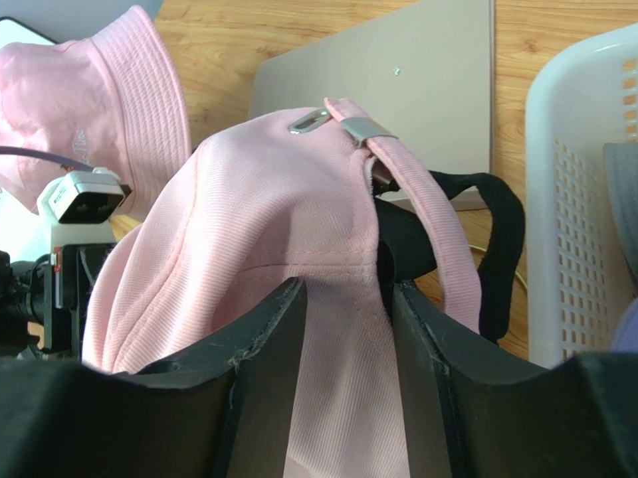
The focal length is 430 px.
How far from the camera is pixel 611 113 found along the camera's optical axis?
259 mm

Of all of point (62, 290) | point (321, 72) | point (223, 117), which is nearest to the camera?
point (62, 290)

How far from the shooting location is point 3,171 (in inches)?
16.40

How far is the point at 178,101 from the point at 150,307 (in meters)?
0.305

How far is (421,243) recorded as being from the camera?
0.513 ft

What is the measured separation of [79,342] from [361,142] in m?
0.301

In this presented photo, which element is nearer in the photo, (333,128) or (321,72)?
(333,128)

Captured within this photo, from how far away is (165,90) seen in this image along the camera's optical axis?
0.412 m

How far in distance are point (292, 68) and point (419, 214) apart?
44.3cm

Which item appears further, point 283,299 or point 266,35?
point 266,35

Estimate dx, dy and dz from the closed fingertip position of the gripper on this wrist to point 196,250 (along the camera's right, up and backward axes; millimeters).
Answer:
(-51, 13, -1)

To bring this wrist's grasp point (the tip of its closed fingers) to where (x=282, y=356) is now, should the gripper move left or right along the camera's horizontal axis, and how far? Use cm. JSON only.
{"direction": "left", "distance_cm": 1.8}

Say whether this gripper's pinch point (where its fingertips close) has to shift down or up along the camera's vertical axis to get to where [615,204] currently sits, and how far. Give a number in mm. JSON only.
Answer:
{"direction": "up", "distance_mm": 38}

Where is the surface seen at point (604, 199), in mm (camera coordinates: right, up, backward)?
(191, 26, -272)

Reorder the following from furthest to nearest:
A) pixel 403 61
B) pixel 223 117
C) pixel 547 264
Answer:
pixel 223 117
pixel 403 61
pixel 547 264

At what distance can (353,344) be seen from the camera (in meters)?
0.147

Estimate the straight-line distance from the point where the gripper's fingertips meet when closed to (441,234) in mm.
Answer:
39

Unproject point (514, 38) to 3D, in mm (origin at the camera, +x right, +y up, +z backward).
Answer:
(179, 183, -377)

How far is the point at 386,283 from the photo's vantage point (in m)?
0.150

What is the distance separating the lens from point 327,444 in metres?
0.149

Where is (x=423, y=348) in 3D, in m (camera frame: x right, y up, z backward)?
(0.021, -0.022, -0.085)

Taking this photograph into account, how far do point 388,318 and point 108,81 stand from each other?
0.389 metres

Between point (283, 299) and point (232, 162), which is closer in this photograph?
point (283, 299)

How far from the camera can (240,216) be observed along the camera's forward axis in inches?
5.66

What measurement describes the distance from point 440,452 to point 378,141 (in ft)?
0.396

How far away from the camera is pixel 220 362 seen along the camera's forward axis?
0.078 m

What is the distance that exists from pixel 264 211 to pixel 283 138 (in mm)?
44
